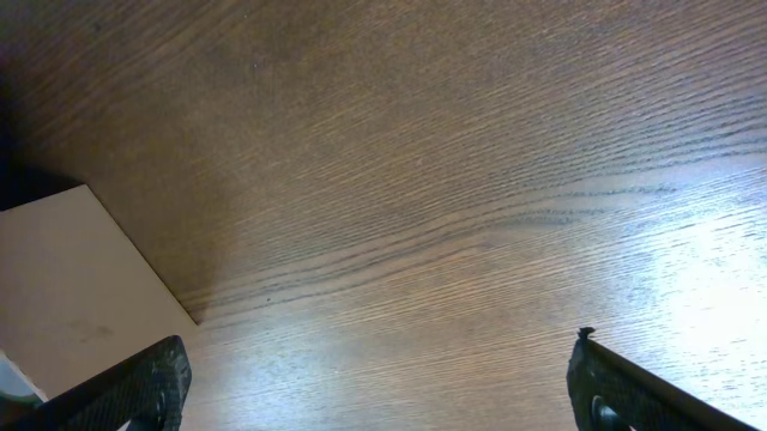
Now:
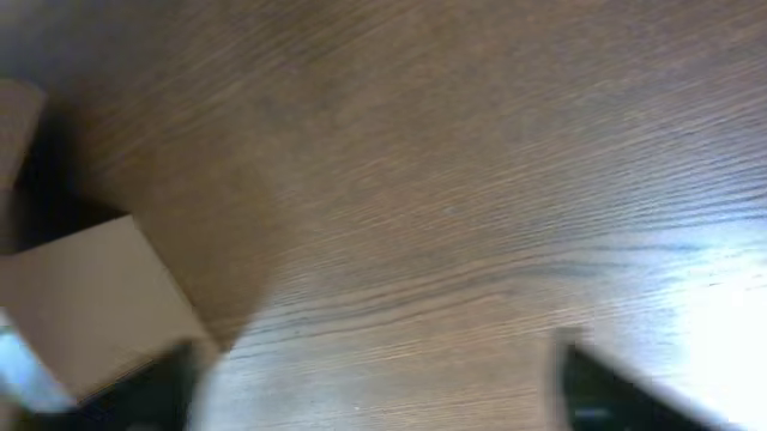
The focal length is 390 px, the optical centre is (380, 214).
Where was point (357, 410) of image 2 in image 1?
[337, 373]
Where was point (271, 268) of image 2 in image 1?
[239, 234]
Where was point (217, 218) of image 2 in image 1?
[177, 183]
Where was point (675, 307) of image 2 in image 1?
[652, 250]
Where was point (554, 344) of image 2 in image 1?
[531, 295]
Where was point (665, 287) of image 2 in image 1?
[642, 232]
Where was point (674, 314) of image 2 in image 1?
[651, 258]
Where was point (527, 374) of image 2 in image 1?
[505, 327]
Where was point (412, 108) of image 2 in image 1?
[376, 52]
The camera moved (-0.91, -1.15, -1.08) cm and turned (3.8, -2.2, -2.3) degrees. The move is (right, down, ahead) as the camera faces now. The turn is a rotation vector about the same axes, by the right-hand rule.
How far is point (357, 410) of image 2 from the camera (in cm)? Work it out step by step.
In image 1: (337, 373)
Lens distortion: small
Corrected for the turn = (337, 373) rotated by (-3.8, 2.2, 2.3) degrees = (344, 402)
Disparity in x = 344 - 357 = -13 px
Pixels from centre = 344 - 380 = -36 px
Depth = (focal length * move right - pixels from centre * move ahead) / disparity = (390 * (-0.91) - (-36) * (-1.08)) / (-13) = (-354.9 - 38.88) / (-13) = -393.78 / (-13) = 30.3 cm
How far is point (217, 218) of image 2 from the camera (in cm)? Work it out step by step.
In image 1: (177, 183)
Lens distortion: small
Corrected for the turn = (177, 183) rotated by (-3.8, 2.2, 2.3) degrees = (197, 202)
Disparity in x = 197 - 217 = -20 px
Pixels from centre = 197 - 380 = -183 px
Depth = (focal length * move right - pixels from centre * move ahead) / disparity = (390 * (-0.91) - (-183) * (-1.08)) / (-20) = (-354.9 - 197.64) / (-20) = -552.54 / (-20) = 27.6 cm
